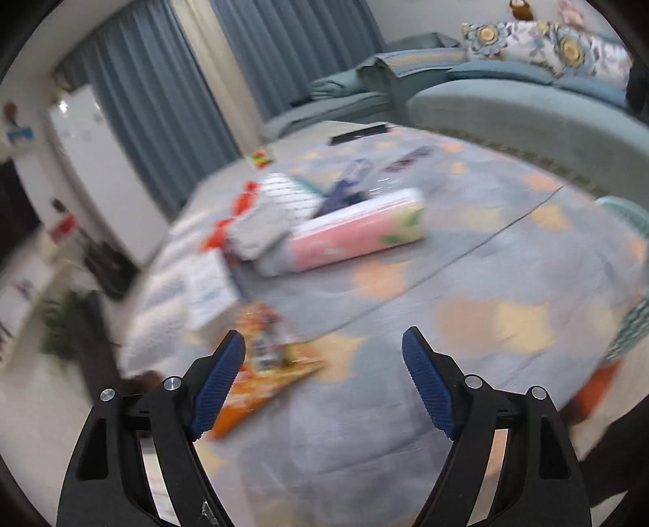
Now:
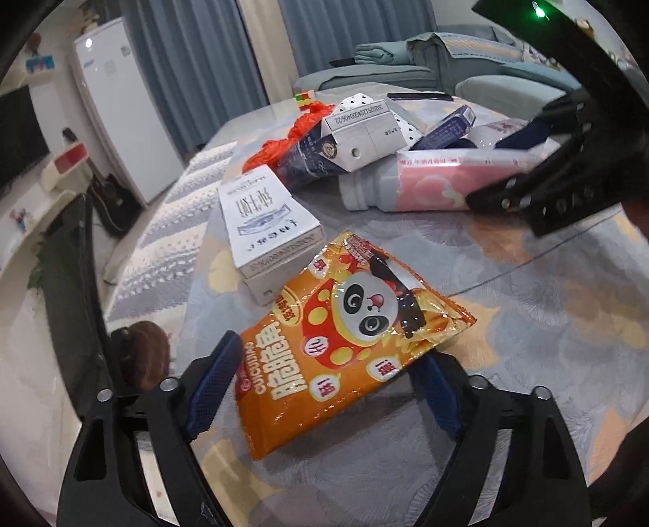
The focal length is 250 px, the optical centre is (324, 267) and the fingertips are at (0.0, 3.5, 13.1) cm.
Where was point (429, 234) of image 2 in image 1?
[323, 285]
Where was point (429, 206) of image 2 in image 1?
[323, 262]
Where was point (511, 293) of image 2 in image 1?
[374, 323]
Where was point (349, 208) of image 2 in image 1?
[270, 275]
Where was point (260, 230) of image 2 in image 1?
[208, 304]
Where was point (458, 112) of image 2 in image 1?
[346, 174]
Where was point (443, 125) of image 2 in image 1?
[336, 188]
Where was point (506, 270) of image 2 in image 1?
[375, 304]
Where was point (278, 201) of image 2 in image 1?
[218, 281]
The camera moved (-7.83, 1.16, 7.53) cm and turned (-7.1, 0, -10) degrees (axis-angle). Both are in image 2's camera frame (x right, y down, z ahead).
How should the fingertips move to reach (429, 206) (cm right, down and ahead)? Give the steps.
Same point in image 1: (323, 262)
Lens distortion: too large to triangulate
Estimated depth ~ 17.4 cm
Right of the camera ~ 7.9 cm
Down from the camera ~ -4.6 cm
From the fingertips = (right, down, depth) - fingertips = (7.9, -4.6, 17.4) - (0.0, 3.5, 13.1) = (7.9, -8.1, 4.3) cm
Between the fingers? no
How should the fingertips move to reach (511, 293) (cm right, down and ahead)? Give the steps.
Same point in image 1: (374, 323)
Lens distortion: too large to triangulate
Estimated depth ~ 12.1 cm
Right of the camera ~ 11.4 cm
Down from the camera ~ 1.6 cm
From the fingertips = (right, down, depth) - fingertips = (11.4, 1.6, 12.1) - (0.0, 3.5, 13.1) = (11.4, -1.9, -1.0) cm
Between the fingers? no
